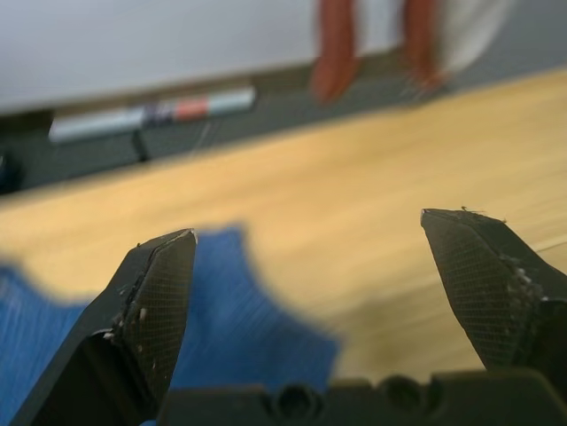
Is distance camera to the point at (x=224, y=330) smaller than 3 inches?
[1] No [2] Yes
1
Checking: how far is the point at (x=291, y=138) from my camera right now?
[1] 7.9 inches [2] 1.8 inches [3] 3.8 inches
1
Estimate depth: the point at (x=87, y=192).
[1] 11.1 inches [2] 7.6 inches
2
How far away does the point at (x=34, y=287) sit from the point where this was shot?
[1] 4.6 inches [2] 6.5 inches [3] 3.3 inches
2
How far is it from the point at (x=291, y=138) over to the point at (x=224, y=330)?
[1] 4.4 inches [2] 2.9 inches
1
Check whether the distance from the camera to the point at (x=352, y=225) exceeds 3 inches.
[1] Yes [2] No
1
